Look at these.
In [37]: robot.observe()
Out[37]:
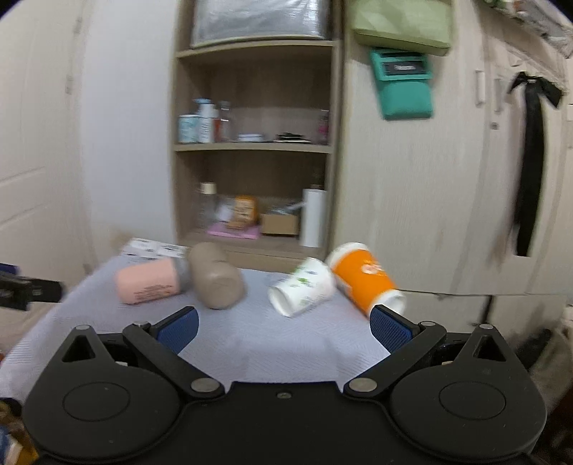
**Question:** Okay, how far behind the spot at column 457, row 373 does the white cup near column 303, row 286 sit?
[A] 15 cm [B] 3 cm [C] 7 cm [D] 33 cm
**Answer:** D

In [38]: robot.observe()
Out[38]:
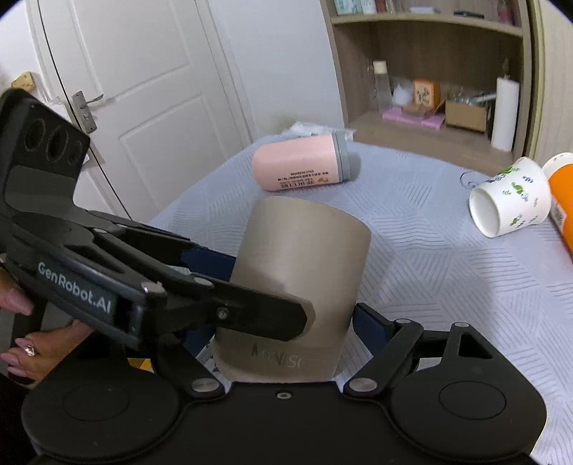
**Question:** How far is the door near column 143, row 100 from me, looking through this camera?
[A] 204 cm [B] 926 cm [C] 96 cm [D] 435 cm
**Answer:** C

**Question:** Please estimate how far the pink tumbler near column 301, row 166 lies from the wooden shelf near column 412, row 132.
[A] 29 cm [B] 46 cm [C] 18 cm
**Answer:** B

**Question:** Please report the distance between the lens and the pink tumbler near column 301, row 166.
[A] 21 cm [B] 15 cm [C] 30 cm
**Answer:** C

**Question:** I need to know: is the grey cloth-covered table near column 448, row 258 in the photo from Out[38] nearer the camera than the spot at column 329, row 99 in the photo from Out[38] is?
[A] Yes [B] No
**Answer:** A

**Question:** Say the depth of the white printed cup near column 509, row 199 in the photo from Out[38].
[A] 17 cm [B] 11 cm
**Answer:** A

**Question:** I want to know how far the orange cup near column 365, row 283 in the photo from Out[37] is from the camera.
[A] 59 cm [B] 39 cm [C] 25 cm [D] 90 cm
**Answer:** B

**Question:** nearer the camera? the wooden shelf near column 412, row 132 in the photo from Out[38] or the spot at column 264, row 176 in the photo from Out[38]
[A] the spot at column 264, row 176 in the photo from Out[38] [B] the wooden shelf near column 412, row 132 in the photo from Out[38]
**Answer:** A

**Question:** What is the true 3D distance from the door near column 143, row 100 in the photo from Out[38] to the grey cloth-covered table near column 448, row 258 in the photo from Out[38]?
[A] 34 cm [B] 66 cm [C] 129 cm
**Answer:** C

